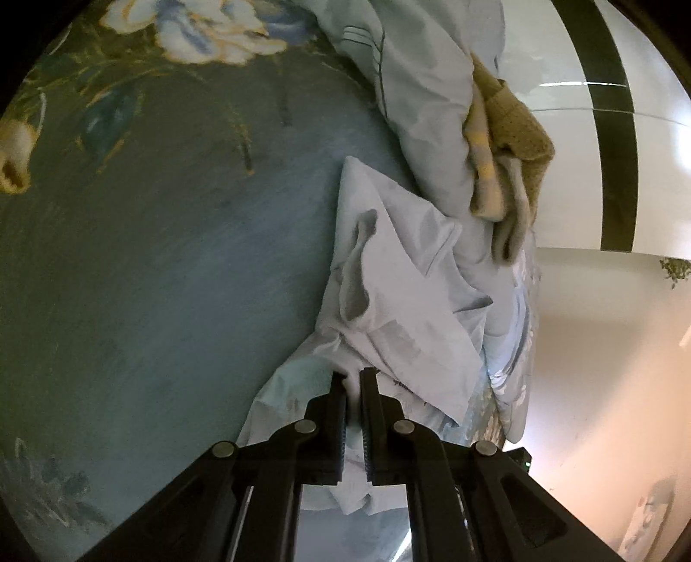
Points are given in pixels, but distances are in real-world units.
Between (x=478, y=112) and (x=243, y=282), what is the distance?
293 mm

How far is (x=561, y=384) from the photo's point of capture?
6.283ft

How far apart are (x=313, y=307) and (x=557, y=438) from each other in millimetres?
2689

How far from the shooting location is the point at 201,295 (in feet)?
0.402

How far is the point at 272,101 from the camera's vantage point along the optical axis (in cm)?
13.9

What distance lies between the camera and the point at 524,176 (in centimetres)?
26.3

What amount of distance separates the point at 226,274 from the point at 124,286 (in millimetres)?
58

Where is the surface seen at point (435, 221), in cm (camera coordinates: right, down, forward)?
(8.3, -7.7, 23.8)

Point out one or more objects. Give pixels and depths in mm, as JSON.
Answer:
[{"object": "pillow", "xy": [423, 87], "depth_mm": 167}]

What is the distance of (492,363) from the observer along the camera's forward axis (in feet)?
1.699

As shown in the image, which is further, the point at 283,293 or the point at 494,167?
the point at 494,167

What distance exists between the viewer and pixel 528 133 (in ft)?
0.683

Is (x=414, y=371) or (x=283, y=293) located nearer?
(x=283, y=293)

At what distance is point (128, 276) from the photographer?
0.093 meters

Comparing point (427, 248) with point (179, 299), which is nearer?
point (179, 299)

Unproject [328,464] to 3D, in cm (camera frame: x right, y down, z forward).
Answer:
(-0.6, 4.8, 6.8)

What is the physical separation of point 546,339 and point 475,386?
2.648 meters

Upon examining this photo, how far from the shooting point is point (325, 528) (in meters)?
0.189
